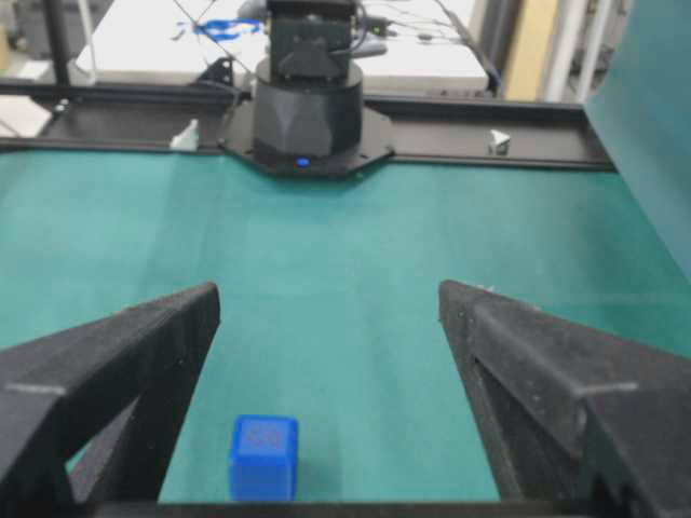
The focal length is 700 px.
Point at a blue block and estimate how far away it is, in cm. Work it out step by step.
Location: (262, 459)
Opposite edges: (229, 458), (297, 458)
Apparent size = 297 - 229 = 68 px
Real size ≈ 4.0 cm
Distance = focal length * real size / apparent size = 700 * 4.0 / 68 = 41.2 cm
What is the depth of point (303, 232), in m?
0.66
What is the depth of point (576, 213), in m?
0.72
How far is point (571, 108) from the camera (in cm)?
87.8
